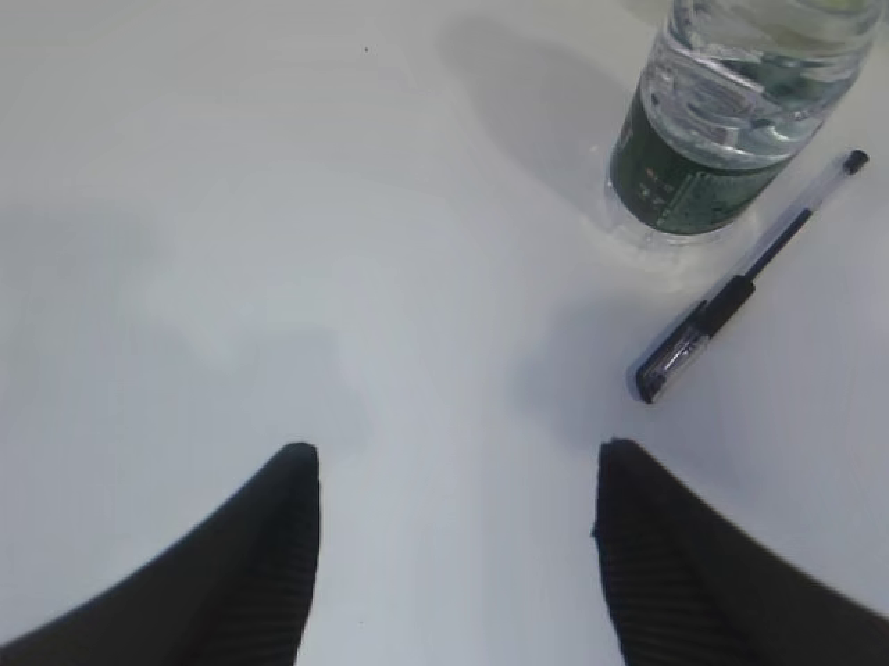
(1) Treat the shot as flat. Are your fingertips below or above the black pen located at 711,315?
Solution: below
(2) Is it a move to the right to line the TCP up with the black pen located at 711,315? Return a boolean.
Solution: true
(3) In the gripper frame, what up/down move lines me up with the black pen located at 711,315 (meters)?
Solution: down: 0.033
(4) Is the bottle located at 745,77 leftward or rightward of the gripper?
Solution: right
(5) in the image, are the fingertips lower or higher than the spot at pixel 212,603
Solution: higher
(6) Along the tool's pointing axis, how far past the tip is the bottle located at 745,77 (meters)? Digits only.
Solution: 0.102
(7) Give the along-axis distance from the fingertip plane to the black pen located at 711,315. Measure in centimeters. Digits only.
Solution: 16.9
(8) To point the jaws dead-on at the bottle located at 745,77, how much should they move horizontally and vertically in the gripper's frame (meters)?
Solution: right: 0.080; up: 0.065
